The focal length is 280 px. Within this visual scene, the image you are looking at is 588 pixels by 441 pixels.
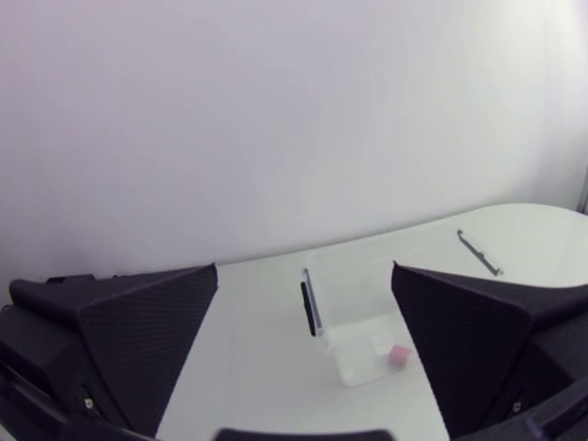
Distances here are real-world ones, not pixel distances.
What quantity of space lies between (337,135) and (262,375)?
513 millimetres

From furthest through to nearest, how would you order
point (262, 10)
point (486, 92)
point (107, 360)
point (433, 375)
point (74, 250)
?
point (74, 250) → point (486, 92) → point (262, 10) → point (433, 375) → point (107, 360)

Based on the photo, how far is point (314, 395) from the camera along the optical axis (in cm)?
39.0

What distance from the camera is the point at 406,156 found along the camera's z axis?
2.094 ft

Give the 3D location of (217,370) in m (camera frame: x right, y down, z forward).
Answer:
(-0.143, 0.281, 0.451)

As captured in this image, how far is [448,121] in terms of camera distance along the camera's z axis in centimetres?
60.2

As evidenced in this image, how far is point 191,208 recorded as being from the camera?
0.639m

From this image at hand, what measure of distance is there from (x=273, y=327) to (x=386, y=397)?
0.259m

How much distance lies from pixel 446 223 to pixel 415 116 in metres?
0.329

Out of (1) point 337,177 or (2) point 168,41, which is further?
(1) point 337,177

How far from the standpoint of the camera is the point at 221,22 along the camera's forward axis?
43.3 cm

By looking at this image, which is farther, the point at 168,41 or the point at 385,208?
the point at 385,208

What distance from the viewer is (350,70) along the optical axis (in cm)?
51.8

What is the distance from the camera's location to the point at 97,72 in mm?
435

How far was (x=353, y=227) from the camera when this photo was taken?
72.6cm

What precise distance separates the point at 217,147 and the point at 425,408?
0.633 metres

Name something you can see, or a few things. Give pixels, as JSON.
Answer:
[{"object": "clear container", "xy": [350, 305]}]

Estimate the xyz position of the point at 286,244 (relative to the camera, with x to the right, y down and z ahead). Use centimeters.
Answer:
(-2.1, 6.3, 72.7)
